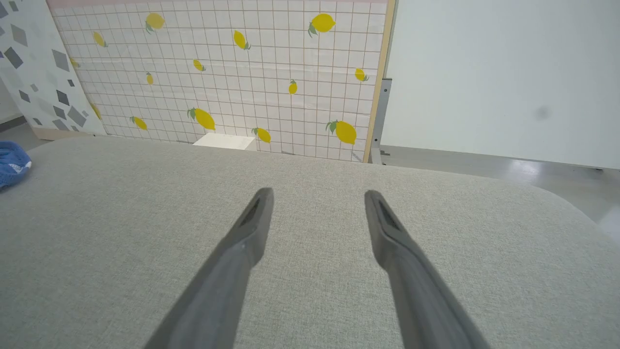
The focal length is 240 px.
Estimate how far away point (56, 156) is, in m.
0.432
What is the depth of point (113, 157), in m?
0.424
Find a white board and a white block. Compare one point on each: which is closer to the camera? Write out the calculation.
White board: at (504, 64), depth ≈ 83.3 cm
White block: at (214, 139), depth ≈ 96.4 cm
Comparison: 83.3 < 96.4
Closer: white board
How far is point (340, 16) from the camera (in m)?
0.706
